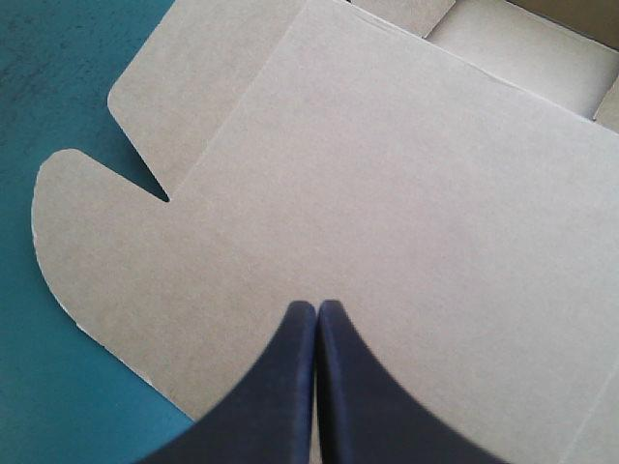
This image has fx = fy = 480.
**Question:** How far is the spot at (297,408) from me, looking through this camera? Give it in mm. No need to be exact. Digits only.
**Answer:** 73

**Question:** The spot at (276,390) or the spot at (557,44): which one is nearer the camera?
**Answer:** spot at (276,390)

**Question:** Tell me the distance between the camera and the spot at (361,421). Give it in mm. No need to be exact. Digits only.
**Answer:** 69

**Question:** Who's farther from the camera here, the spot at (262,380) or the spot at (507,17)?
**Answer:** spot at (507,17)

